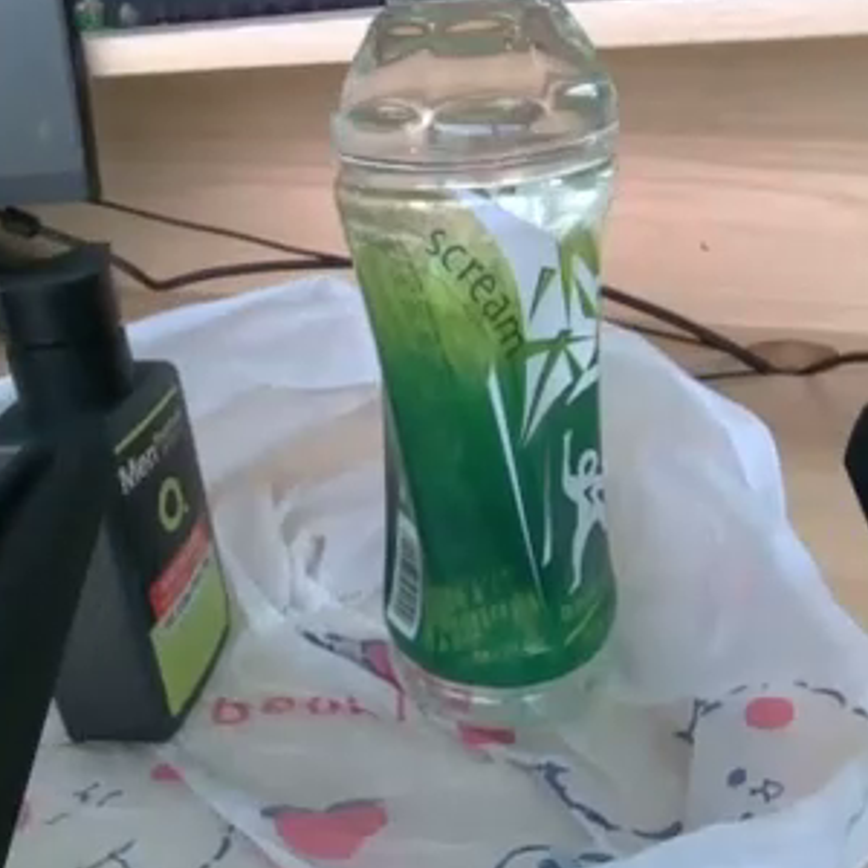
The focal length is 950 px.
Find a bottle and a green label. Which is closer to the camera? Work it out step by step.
Bottle: pixel (149, 632), depth ≈ 27.1 cm
Green label: pixel (475, 261), depth ≈ 21.3 cm
Compare the depths: 21.3 < 27.1
Answer: green label
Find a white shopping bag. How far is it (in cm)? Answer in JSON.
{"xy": [337, 823], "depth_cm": 25.2}
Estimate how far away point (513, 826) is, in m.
0.245
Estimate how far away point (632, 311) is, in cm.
54.9
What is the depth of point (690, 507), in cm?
25.6
